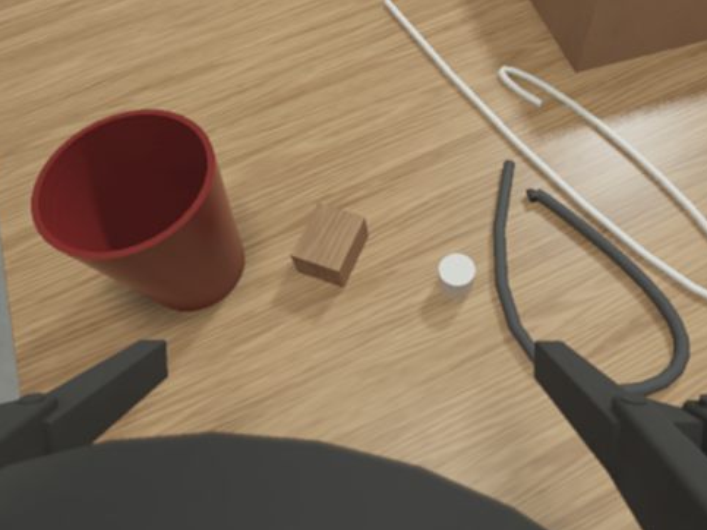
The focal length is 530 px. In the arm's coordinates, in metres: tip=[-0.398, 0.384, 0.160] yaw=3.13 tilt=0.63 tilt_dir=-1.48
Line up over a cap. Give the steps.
Cap: at (455, 275)
Where the gripper would land, going straight down: (379, 427)
Error right in the picture ≈ 0.037 m
Error up in the picture ≈ 0.067 m
Picture right, in the arm's axes = (cos(yaw), sin(yaw)) = (cos(3.13), sin(3.13)) = (-1.000, 0.012)
Picture up, in the arm's axes = (-sin(yaw), cos(yaw)) = (-0.012, -1.000)
Move = error right * picture right + error up * picture up = 0.037 * (-1.000, 0.012) + 0.067 * (-0.012, -1.000) = (-0.038, -0.067) m
New position = tip + move = (-0.398, 0.384) + (-0.038, -0.067) = (-0.436, 0.317) m
Length of the move = sqrt((-0.038)^2 + (-0.067)^2) = 0.077 m
Already lined up (within 0.02 m)? 0.077 >= 0.02, so no
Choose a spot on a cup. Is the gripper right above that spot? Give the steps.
Cup: at (139, 199)
Where the gripper would land, going straight down: (379, 427)
Error right in the picture ≈ -0.119 m
Error up in the picture ≈ 0.106 m
Picture right, in the arm's axes = (cos(yaw), sin(yaw)) = (cos(3.13), sin(3.13)) = (-1.000, 0.012)
Picture up, in the arm's axes = (-sin(yaw), cos(yaw)) = (-0.012, -1.000)
Move = error right * picture right + error up * picture up = -0.119 * (-1.000, 0.012) + 0.106 * (-0.012, -1.000) = (0.118, -0.107) m
New position = tip + move = (-0.398, 0.384) + (0.118, -0.107) = (-0.280, 0.277) m
Length of the move = sqrt(0.118^2 + (-0.107)^2) = 0.159 m
Lined up (within 0.02 m)? 0.159 >= 0.02, so no
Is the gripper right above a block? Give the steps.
Block: at (330, 245)
Where the gripper would land, going straight down: (379, 427)
Error right in the picture ≈ -0.024 m
Error up in the picture ≈ 0.085 m
Picture right, in the arm's axes = (cos(yaw), sin(yaw)) = (cos(3.13), sin(3.13)) = (-1.000, 0.012)
Picture up, in the arm's axes = (-sin(yaw), cos(yaw)) = (-0.012, -1.000)
Move = error right * picture right + error up * picture up = -0.024 * (-1.000, 0.012) + 0.085 * (-0.012, -1.000) = (0.023, -0.085) m
New position = tip + move = (-0.398, 0.384) + (0.023, -0.085) = (-0.375, 0.299) m
Length of the move = sqrt(0.023^2 + (-0.085)^2) = 0.088 m
Lined up (within 0.02 m)? 0.088 >= 0.02, so no
